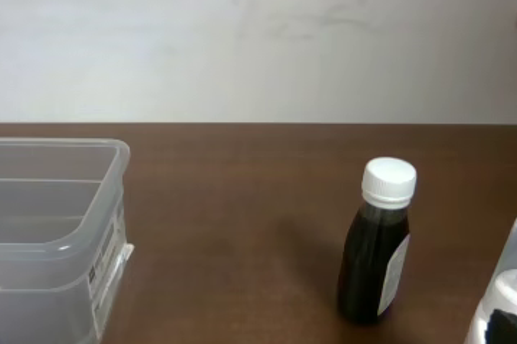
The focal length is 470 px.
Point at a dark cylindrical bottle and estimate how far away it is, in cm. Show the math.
Pixel: (379, 229)
Edges: (349, 234), (406, 248)
Apparent size = √((406 − 349)² + (248 − 234)²) = 59 px
True size ≈ 3.7 cm
Depth = focal length × true size / apparent size = 470 × 3.7 / 59 = 29.5 cm
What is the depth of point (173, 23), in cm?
57.7
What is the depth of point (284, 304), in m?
0.34
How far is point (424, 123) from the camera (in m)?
0.62
